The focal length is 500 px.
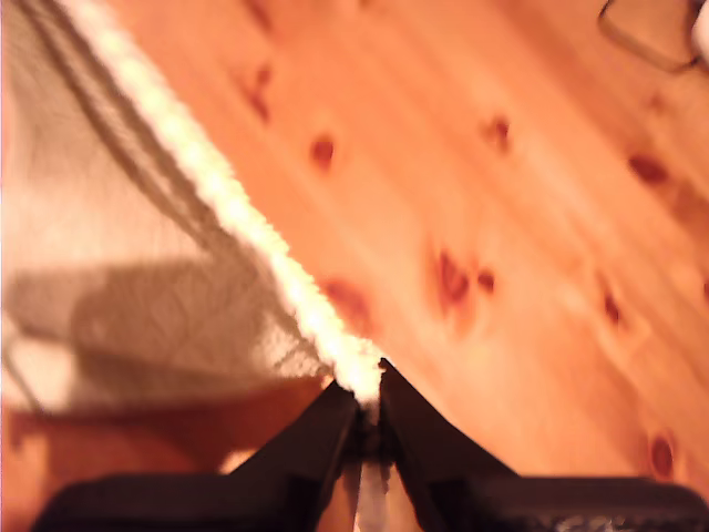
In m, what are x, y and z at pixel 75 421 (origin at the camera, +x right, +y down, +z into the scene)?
(-0.156, 0.086, 0.278)

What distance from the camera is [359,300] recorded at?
0.343 metres

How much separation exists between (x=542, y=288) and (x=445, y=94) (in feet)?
0.563

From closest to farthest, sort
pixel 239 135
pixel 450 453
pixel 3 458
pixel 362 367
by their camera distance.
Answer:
pixel 450 453
pixel 362 367
pixel 3 458
pixel 239 135

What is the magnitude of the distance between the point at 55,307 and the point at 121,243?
0.050m

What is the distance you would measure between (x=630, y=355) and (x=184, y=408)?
32.3cm

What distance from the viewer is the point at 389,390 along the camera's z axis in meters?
0.111

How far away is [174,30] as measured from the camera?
14.10 inches

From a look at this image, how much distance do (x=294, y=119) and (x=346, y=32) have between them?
9.0cm

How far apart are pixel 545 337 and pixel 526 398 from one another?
0.158 ft

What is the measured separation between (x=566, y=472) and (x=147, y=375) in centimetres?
28.0

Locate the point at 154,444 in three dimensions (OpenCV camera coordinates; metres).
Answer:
(-0.116, 0.101, 0.284)

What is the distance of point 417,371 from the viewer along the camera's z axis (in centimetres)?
34.0

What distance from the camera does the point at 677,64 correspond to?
487 millimetres

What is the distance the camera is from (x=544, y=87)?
1.429 feet

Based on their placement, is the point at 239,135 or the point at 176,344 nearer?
the point at 176,344

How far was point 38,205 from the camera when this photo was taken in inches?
10.88

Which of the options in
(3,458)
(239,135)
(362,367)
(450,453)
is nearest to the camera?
(450,453)

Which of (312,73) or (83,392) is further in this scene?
(312,73)

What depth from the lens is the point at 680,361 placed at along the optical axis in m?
0.398

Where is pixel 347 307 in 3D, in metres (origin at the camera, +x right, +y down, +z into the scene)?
(-0.009, 0.028, 0.340)

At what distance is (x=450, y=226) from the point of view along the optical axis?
0.377m
